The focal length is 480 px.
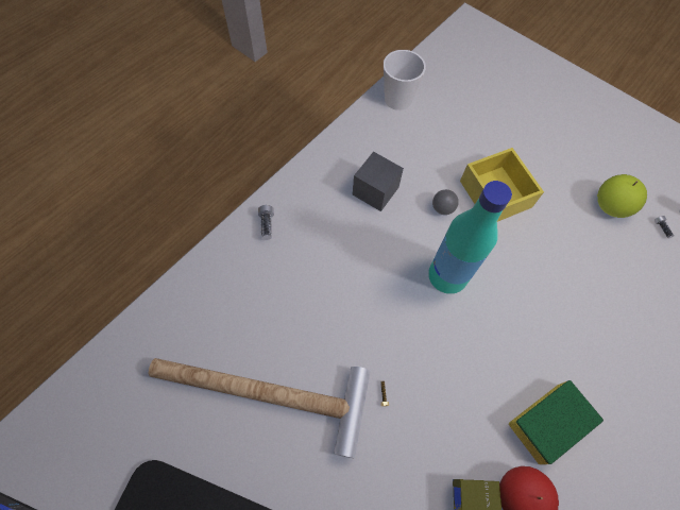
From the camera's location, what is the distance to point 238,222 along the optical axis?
75.0 cm

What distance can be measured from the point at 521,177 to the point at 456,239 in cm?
25.4

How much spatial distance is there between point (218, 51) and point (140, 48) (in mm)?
298

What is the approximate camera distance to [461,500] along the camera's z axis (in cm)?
56.0

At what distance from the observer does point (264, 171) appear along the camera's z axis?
1.624m

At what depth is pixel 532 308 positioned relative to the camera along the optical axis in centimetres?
70.1

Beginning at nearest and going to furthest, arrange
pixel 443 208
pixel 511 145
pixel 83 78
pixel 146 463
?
pixel 146 463 < pixel 443 208 < pixel 511 145 < pixel 83 78

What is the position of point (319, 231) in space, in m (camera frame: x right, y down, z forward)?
(-0.032, -0.037, 0.747)

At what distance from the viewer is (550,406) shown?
0.610 meters

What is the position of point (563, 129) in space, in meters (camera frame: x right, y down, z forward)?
(0.391, -0.220, 0.841)

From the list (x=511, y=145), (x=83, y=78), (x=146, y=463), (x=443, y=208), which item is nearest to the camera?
(x=146, y=463)

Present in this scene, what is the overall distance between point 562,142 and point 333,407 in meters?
0.592

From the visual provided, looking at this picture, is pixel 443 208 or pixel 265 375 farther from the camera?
pixel 443 208

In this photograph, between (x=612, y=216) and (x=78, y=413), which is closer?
(x=78, y=413)

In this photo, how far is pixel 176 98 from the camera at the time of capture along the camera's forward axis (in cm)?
174.9

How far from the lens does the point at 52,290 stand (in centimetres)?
143.2

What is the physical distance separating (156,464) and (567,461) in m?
0.519

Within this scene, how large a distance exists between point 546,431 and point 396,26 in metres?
1.751

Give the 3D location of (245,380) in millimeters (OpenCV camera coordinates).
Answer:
(-122, 164, 626)

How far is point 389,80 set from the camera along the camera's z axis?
788mm

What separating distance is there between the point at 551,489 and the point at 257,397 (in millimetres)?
366

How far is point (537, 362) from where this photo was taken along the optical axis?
2.192ft
